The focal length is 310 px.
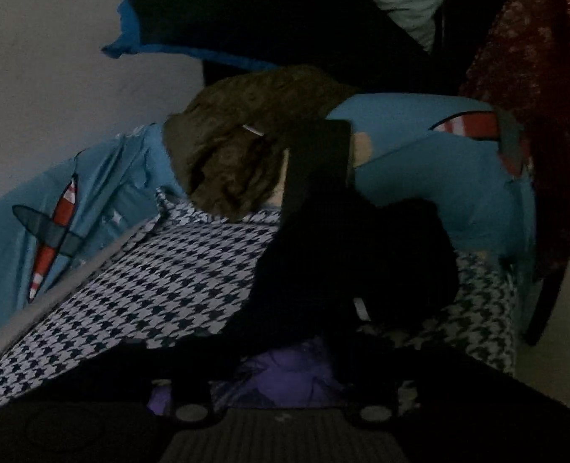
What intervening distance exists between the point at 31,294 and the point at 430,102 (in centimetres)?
56.9

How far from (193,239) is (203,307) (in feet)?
0.52

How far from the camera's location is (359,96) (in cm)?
35.0

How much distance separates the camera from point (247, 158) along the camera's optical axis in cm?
35.9

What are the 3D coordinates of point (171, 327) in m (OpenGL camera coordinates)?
(-0.109, -0.091, -0.277)

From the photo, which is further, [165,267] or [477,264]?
[165,267]

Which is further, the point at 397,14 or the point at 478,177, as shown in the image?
the point at 397,14

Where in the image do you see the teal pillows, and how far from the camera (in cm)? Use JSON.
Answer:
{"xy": [441, 174], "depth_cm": 32.0}

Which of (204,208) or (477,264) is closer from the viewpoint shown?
(477,264)

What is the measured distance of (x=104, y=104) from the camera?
0.53 m

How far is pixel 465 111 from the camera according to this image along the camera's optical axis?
0.29 meters

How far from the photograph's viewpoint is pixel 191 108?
44.5 cm

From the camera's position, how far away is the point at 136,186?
1.612ft

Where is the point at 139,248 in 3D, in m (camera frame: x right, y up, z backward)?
(-0.225, -0.024, -0.450)

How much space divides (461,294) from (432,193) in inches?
5.01

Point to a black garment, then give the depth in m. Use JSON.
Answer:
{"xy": [348, 275], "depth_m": 0.232}

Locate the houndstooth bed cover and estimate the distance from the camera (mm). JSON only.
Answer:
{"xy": [163, 275], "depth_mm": 355}

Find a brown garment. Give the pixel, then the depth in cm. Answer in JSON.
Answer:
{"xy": [235, 158], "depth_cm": 35.4}

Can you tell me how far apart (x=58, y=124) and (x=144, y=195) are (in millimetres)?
235

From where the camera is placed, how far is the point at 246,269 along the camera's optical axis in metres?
0.34

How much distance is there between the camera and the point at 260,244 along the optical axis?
0.39 metres
